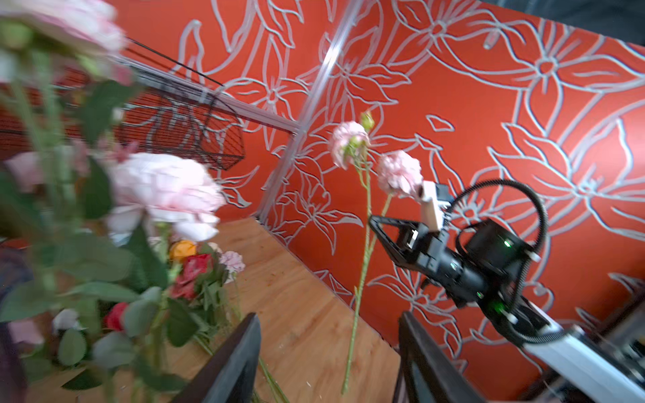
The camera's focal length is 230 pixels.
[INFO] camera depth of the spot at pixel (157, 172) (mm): 147
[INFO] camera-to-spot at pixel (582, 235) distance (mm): 556
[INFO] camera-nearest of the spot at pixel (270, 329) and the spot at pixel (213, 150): spot at pixel (270, 329)
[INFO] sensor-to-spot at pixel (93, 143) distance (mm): 118
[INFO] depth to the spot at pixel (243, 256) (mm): 724
